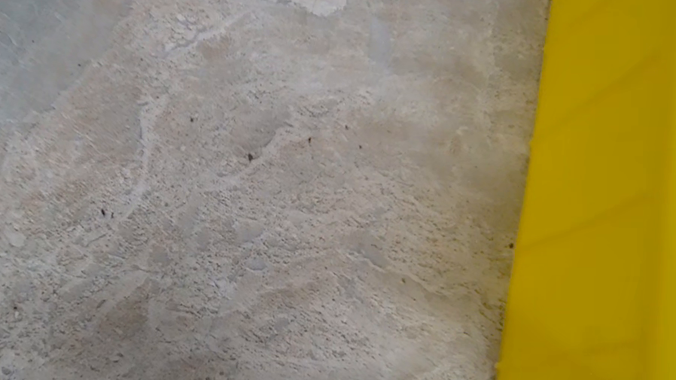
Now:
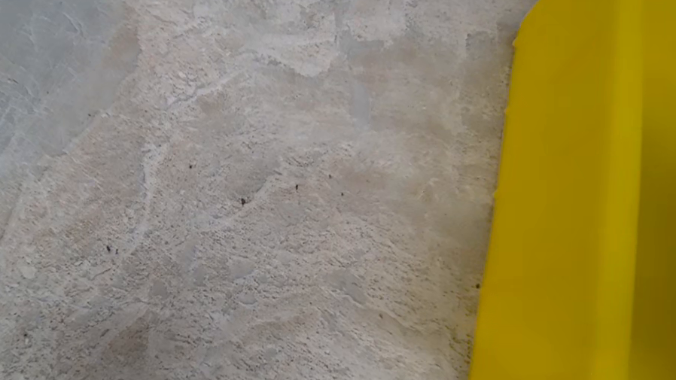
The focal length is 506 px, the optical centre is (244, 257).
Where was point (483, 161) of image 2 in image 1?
[518, 107]
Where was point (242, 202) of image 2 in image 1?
[249, 157]
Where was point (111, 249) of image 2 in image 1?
[106, 213]
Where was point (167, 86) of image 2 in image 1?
[164, 31]
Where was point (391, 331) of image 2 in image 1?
[415, 297]
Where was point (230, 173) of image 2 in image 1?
[236, 126]
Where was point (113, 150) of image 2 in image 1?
[106, 104]
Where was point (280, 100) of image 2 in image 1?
[290, 44]
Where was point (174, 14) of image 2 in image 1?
out of view
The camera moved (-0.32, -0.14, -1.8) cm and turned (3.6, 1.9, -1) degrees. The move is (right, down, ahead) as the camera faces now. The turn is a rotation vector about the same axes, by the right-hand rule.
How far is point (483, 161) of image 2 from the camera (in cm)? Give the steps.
Same point in image 1: (518, 107)
Lens distortion: small, but non-square pixels can throw off triangulation
Depth: about 24.1 cm
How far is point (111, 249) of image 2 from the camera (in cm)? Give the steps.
Same point in image 1: (106, 213)
Lens distortion: small
Without the rotation = (106, 213) rotated by (-3.6, -1.9, 1) degrees = (89, 242)
Shift in x = 89 - 111 = -22 px
Pixels from centre = 89 - 244 = -155 px
Depth = (focal length * move right - pixels from centre * move ahead) / shift = (506 * (-0.32) - (-155) * (-1.8)) / (-22) = (-161.92 - 279) / (-22) = -440.92 / (-22) = 20.0 cm
